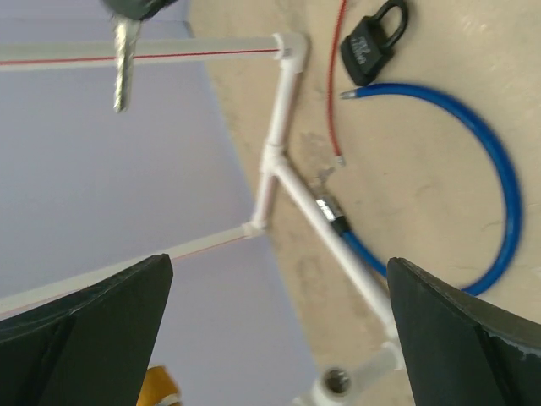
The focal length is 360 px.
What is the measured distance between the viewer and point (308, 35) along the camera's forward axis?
0.491 m

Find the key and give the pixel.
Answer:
(123, 71)

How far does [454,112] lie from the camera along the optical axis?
1.021ft

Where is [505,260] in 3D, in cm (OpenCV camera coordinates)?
(20.4, 5.0, 29.9)

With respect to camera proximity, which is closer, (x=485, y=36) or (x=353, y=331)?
(x=485, y=36)

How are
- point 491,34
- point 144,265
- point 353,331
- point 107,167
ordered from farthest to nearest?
1. point 107,167
2. point 353,331
3. point 491,34
4. point 144,265

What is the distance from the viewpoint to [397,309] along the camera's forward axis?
13.1 cm

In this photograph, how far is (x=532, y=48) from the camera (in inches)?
10.00

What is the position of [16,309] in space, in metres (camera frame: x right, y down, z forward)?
(-0.396, 0.166, 0.592)

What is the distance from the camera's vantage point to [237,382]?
0.685 m

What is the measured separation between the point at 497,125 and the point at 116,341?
31.5 centimetres

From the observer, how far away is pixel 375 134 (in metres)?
0.420

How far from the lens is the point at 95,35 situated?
843mm

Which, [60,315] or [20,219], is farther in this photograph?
[20,219]

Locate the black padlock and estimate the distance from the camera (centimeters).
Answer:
(371,44), 36.2 centimeters

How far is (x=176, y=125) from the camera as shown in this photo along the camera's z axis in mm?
834

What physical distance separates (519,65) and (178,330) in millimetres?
650

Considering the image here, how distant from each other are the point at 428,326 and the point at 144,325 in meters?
0.091

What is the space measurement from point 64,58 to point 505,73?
407mm
